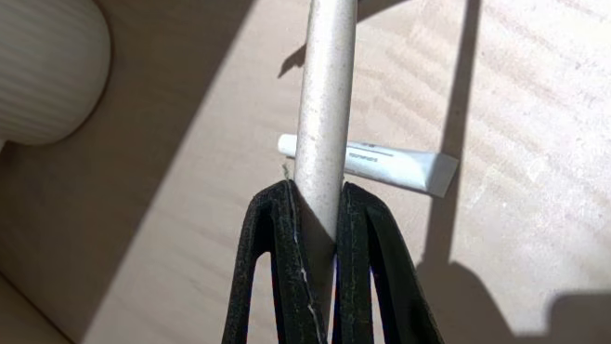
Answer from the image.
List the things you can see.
Black gripper fingers, pale rod, white tube, ribbed white object, wood-grain surface
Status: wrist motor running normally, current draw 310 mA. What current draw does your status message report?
310 mA
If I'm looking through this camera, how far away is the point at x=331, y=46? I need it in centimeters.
roughly 12.8 centimetres
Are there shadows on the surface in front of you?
Yes, several dark shadows.
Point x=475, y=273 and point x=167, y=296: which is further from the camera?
point x=167, y=296
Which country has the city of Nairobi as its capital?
Nairobi is the capital of Kenya.
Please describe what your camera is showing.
My black gripper is closed around a pale rod, with a small white tube lying on a light wood-grain surface behind it and a ribbed white object in the shade at the upper left.
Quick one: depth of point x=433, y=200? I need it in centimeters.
roughly 24.0 centimetres
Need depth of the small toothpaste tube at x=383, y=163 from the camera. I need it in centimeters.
roughly 24.6 centimetres
